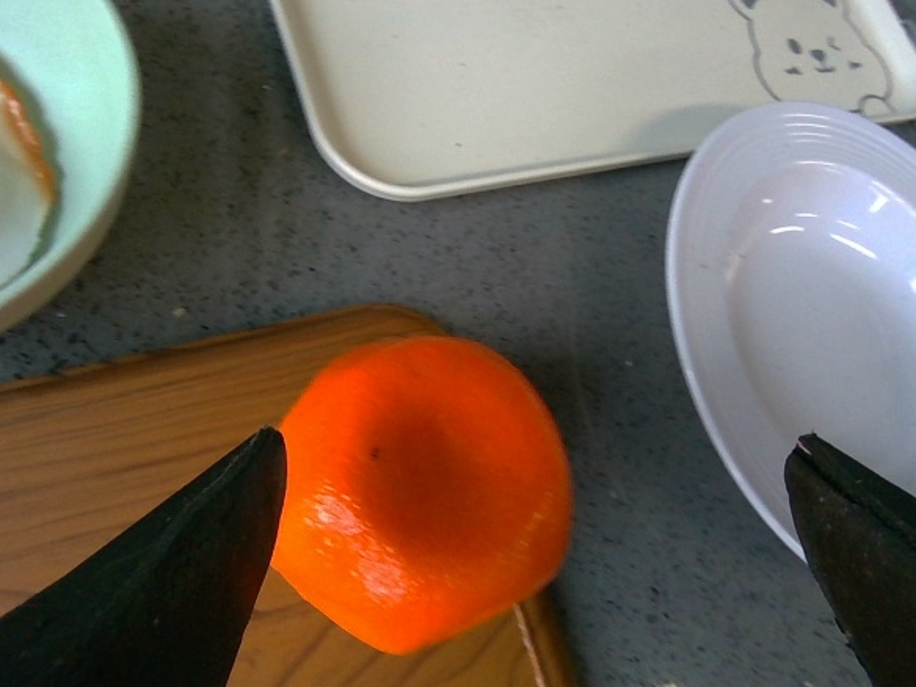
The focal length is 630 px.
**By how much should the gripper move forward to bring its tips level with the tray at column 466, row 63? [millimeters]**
214mm

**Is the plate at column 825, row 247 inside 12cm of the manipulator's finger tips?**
No

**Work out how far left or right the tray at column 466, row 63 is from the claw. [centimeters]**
Left 1.3cm

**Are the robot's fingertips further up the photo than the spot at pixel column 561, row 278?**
No

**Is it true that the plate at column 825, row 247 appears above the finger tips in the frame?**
Yes

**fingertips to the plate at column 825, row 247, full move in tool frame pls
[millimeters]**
Right 158mm, down 49mm, forward 198mm

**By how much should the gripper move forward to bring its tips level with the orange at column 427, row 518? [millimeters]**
15mm

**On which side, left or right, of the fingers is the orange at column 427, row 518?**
Left

